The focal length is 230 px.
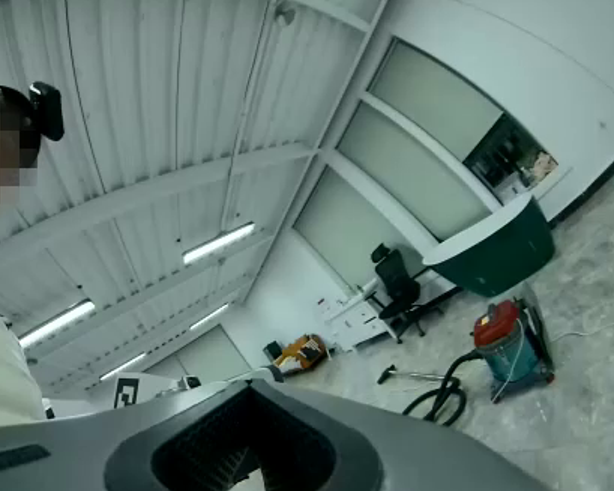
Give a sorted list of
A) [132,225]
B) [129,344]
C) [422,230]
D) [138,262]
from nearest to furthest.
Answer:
[132,225]
[138,262]
[422,230]
[129,344]

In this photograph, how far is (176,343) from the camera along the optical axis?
4.778 m

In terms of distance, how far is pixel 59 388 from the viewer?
93.28 inches

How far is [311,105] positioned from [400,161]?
131.5 cm

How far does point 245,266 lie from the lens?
5.258m

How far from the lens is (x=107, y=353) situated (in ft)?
10.657

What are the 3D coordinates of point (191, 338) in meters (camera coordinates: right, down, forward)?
(-2.966, 2.458, 5.108)

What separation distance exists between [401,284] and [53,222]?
386.1 cm

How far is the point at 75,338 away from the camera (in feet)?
6.444

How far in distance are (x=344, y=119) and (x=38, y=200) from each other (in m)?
3.495

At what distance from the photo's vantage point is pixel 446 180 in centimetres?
266.0

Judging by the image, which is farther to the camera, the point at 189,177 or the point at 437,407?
the point at 189,177

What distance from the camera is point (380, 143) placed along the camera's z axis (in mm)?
2988

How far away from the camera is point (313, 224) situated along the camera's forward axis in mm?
4350

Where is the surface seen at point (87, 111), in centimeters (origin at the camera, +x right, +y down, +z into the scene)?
(-137.0, -97.2, 96.9)

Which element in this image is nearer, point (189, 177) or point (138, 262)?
point (189, 177)

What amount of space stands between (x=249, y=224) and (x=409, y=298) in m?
2.415

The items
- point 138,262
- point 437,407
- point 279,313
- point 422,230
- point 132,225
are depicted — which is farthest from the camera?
point 279,313

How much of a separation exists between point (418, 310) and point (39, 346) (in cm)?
555.1

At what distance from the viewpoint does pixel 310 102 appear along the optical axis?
8.904 feet

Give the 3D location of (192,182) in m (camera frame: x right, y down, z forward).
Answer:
(-1.080, -0.647, 2.006)

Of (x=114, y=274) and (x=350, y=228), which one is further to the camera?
(x=350, y=228)

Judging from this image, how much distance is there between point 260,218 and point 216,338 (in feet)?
12.052
